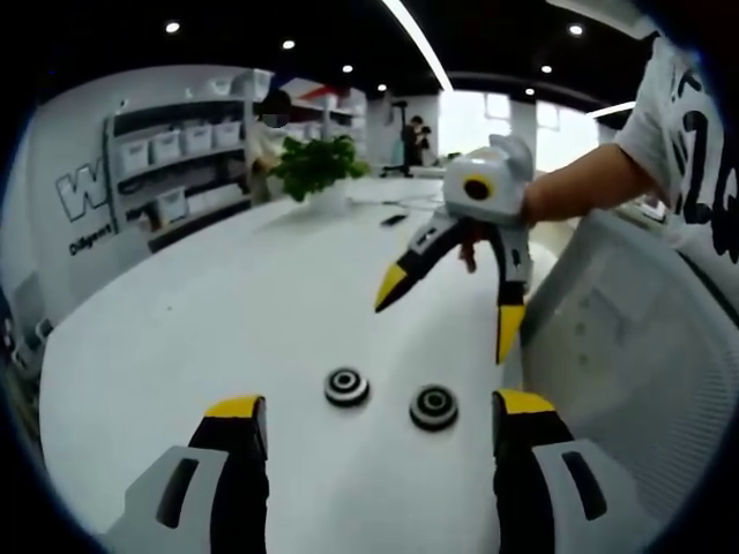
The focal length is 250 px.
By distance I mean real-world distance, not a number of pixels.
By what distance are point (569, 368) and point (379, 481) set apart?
0.792 feet

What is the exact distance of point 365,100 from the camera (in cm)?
378.7

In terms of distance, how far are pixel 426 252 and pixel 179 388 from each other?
0.330m

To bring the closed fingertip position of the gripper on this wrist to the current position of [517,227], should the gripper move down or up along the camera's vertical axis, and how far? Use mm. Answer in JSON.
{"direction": "up", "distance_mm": 112}

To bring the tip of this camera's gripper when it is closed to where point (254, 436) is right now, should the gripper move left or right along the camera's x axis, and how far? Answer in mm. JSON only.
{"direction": "left", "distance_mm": 47}

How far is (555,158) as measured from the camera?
10.933 feet

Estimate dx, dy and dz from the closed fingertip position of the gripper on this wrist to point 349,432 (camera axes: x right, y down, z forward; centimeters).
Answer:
(-2.7, 7.4, 7.4)

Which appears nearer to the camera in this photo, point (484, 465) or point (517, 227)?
point (484, 465)

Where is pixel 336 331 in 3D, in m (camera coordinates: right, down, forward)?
(-0.051, 0.063, 0.311)

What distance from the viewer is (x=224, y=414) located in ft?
0.246

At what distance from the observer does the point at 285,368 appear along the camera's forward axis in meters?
0.255

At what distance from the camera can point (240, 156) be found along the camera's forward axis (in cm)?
224.0

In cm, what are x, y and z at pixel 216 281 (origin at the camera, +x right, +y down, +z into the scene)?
(-34.5, -0.5, 45.1)

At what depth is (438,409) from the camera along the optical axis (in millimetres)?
187

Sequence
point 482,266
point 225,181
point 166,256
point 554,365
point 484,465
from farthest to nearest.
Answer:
1. point 225,181
2. point 166,256
3. point 482,266
4. point 554,365
5. point 484,465

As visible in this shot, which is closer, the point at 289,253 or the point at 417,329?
the point at 417,329

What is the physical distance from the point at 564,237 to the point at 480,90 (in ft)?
10.670

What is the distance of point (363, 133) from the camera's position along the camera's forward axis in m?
3.888

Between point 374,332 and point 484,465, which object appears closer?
point 484,465

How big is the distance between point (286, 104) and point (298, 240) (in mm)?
1433

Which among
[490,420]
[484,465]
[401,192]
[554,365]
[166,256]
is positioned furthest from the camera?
[401,192]

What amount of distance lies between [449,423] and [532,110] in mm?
5430

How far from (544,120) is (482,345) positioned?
531.5 centimetres

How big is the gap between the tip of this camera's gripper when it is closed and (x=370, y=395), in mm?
122

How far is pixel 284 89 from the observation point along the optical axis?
98.58 inches

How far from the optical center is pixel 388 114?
178.5cm

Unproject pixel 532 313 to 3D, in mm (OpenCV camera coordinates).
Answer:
(230, 44, 305)
